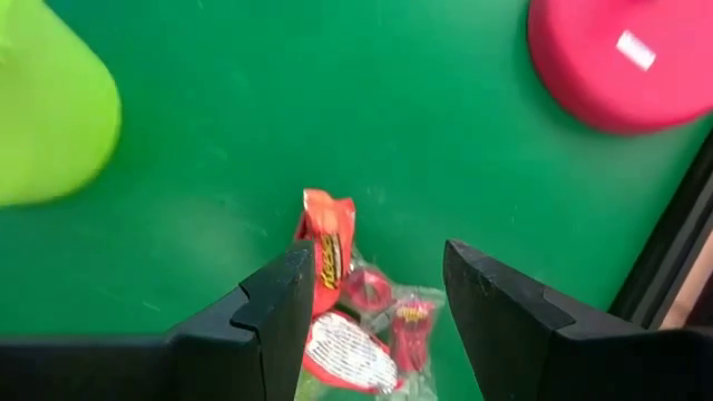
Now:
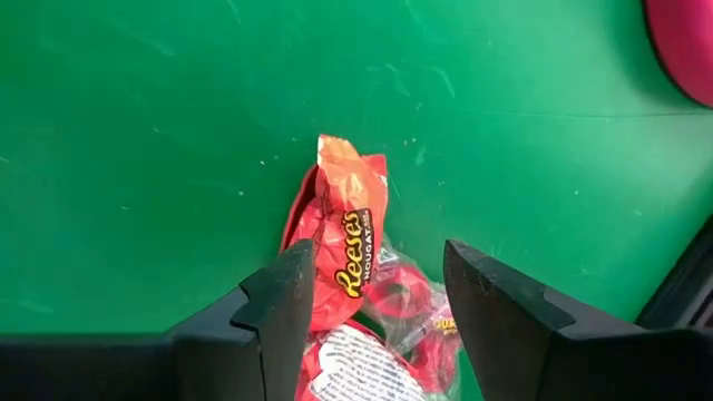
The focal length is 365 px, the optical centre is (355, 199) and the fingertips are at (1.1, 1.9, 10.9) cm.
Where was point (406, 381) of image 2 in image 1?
[378, 354]
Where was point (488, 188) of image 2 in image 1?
[437, 214]
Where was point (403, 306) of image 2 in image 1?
[369, 298]
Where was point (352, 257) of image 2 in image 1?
[326, 262]
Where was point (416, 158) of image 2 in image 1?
[378, 199]
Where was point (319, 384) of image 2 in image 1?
[311, 347]
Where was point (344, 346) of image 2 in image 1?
[331, 327]
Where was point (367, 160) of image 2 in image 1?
[339, 203]
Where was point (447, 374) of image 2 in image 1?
[416, 354]
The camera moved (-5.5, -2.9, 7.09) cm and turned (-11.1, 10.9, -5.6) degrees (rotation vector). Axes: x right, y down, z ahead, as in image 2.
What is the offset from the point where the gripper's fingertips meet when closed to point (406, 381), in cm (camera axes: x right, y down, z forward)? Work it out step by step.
Match in image 1: (378, 354)
Lens distortion: small
Without the rotation = (378, 354) rotated by (11.1, -10.9, 5.6) degrees = (298, 275)
Disparity in x = 298 - 406 = -108 px
Pixels from centre = 298 - 355 = -57 px
Depth = (focal length * move right - pixels from centre * move ahead) / disparity = (365 * (-5.5) - (-57) * 7.09) / (-108) = (-2007.5 - (-404.13)) / (-108) = -1603.37 / (-108) = 14.8 cm
Right of the camera = (x - centre x) * depth / focal length = (406 - 355) * 14.8 / 365 = 2.1 cm
Down from the camera = (y - centre y) * depth / focal length = (381 - 199) * 14.8 / 365 = 7.4 cm
Offset = (right, down, depth) - fingertips = (2.1, 7.4, 14.8) - (1.1, 1.9, 10.9) = (1.0, 5.5, 3.9) cm
Between the fingers? no
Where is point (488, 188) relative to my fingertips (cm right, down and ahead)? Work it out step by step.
Match in image 1: (437, 214)
Lens distortion: small
Without the rotation = (437, 214) rotated by (11.1, -10.9, 5.6) degrees = (368, 148)
Disparity in x = 368 - 488 = -120 px
Pixels from centre = 368 - 355 = 13 px
Depth = (focal length * move right - pixels from centre * move ahead) / disparity = (365 * (-5.5) - 13 * 7.09) / (-120) = (-2007.5 - 92.17) / (-120) = -2099.67 / (-120) = 17.5 cm
Right of the camera = (x - centre x) * depth / focal length = (488 - 355) * 17.5 / 365 = 6.4 cm
Down from the camera = (y - centre y) * depth / focal length = (188 - 199) * 17.5 / 365 = -0.5 cm
Offset = (right, down, depth) - fingertips = (6.4, -0.5, 17.5) - (1.1, 1.9, 10.9) = (5.3, -2.4, 6.6) cm
Between the fingers? no
